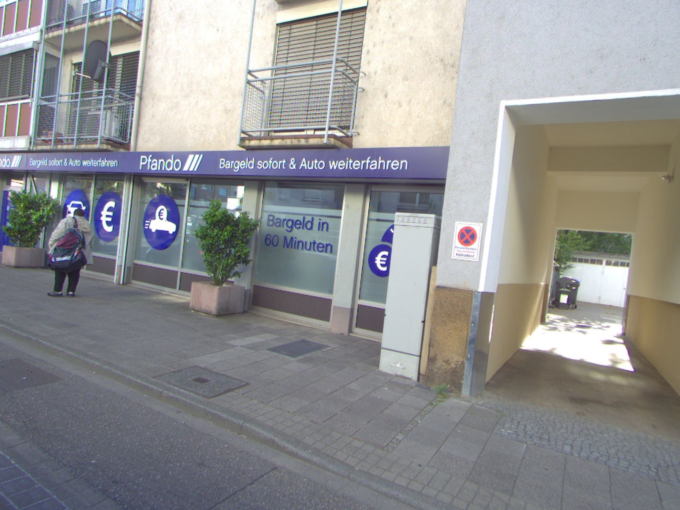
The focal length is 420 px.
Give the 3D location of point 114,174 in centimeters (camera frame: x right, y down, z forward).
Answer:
(-524, -180, 1006)

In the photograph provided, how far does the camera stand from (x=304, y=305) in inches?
290

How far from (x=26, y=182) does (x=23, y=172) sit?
1.96ft

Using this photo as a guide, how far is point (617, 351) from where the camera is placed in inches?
352

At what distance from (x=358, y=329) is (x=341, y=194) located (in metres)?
3.09

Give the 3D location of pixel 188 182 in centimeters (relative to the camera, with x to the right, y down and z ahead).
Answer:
(-319, -147, 903)

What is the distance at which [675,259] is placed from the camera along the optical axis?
6653mm

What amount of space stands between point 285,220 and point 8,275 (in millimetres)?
6515

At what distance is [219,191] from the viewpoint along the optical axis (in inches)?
443

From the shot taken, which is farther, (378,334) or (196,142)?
(196,142)

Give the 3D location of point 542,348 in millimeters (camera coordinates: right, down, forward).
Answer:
(4045, 1800, 8179)

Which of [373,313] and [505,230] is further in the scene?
[373,313]

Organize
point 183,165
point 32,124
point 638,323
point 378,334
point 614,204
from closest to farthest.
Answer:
point 378,334, point 183,165, point 638,323, point 32,124, point 614,204

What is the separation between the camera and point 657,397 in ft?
17.7

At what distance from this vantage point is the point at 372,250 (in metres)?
7.01

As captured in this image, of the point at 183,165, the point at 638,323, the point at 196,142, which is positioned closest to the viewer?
the point at 183,165

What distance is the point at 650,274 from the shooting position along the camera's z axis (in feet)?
29.2

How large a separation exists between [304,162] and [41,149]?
8.03 m

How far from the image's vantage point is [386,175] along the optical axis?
6.14 meters

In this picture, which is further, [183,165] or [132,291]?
[132,291]

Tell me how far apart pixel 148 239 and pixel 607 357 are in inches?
391

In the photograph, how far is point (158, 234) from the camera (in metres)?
9.50

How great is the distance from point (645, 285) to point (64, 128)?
49.1 feet
